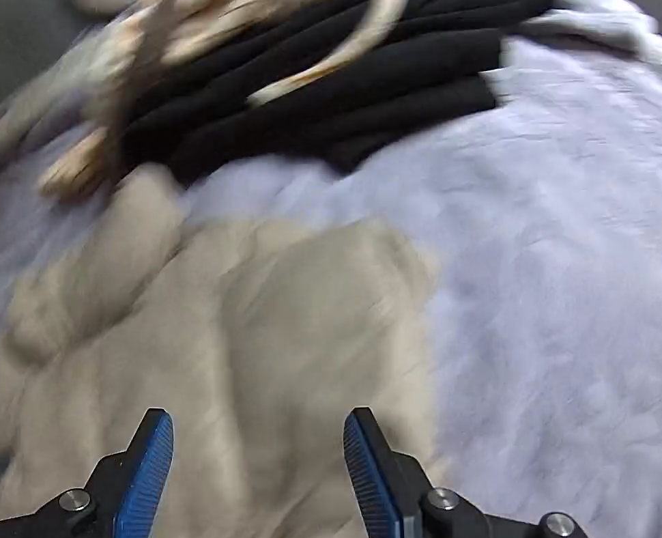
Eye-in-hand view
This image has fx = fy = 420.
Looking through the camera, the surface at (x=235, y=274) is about 25.4 centimeters away.
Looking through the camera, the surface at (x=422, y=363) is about 19.5 centimeters away.
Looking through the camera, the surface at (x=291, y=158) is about 35.8 centimeters away.
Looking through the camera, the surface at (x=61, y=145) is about 73.4 centimeters away.
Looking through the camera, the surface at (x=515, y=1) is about 31.3 centimeters away.
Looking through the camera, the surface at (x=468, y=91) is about 31.2 centimeters away.
